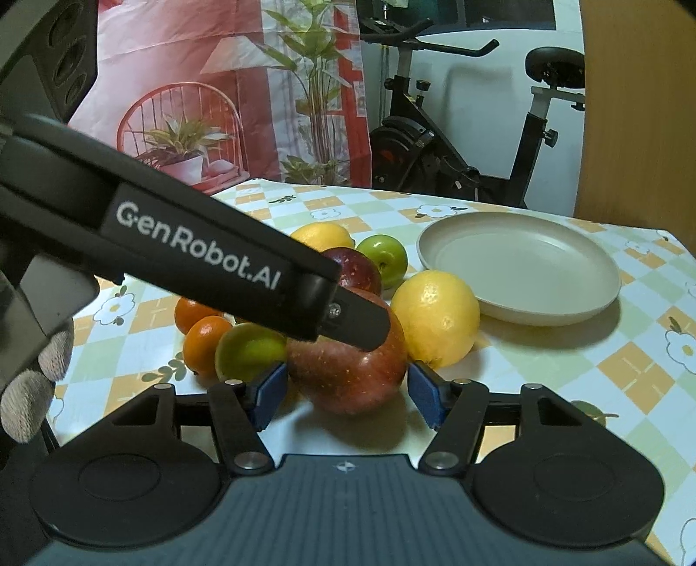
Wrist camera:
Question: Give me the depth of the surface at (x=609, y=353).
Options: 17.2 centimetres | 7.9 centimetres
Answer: 17.2 centimetres

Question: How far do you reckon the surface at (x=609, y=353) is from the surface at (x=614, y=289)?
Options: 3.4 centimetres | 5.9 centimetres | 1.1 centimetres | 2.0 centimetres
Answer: 5.9 centimetres

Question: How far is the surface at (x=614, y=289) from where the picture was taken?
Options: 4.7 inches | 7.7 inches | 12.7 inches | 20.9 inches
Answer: 7.7 inches

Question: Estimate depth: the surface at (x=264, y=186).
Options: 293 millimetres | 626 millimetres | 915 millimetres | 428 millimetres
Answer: 626 millimetres

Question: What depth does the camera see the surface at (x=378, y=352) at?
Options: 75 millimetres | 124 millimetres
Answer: 124 millimetres

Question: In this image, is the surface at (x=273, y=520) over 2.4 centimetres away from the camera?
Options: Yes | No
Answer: Yes

